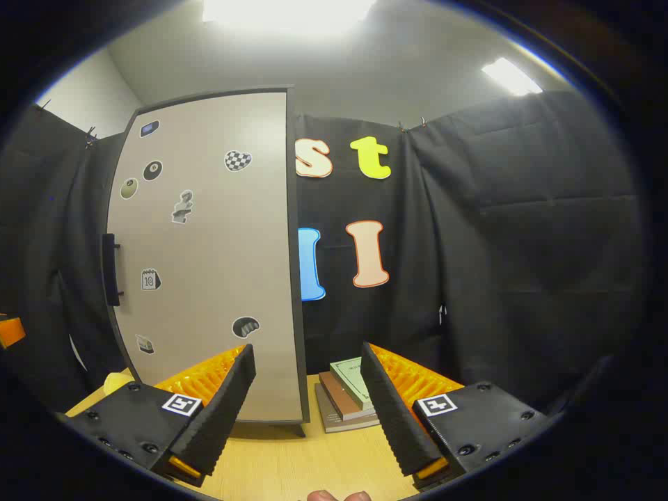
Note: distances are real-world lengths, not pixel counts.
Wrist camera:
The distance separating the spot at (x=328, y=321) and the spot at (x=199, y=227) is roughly 63.5 cm.
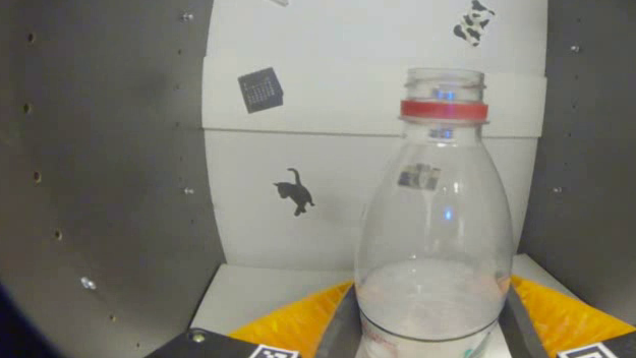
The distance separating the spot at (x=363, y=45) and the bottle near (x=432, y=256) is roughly 24.1 cm.
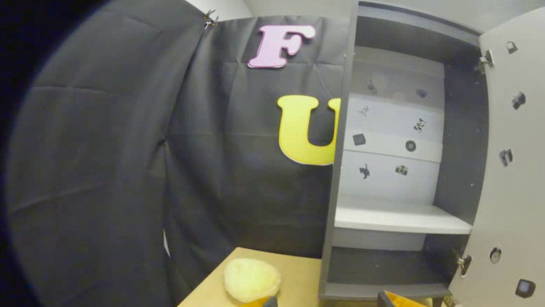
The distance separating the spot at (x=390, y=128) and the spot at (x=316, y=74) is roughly 45.0 cm.
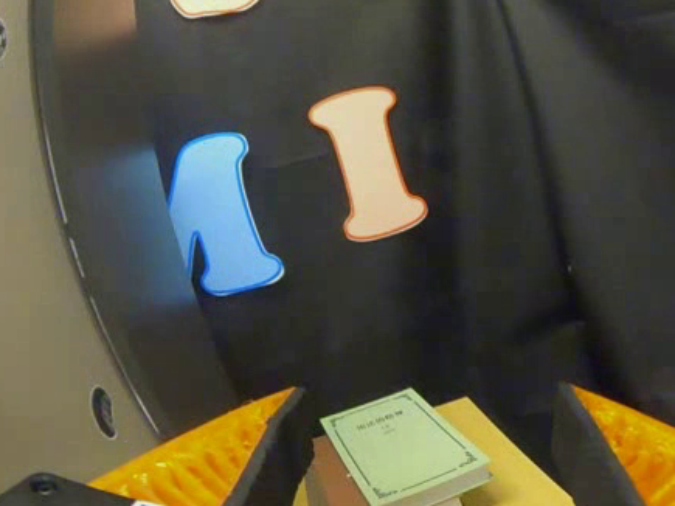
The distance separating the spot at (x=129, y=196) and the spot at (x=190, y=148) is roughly 29.9 cm.
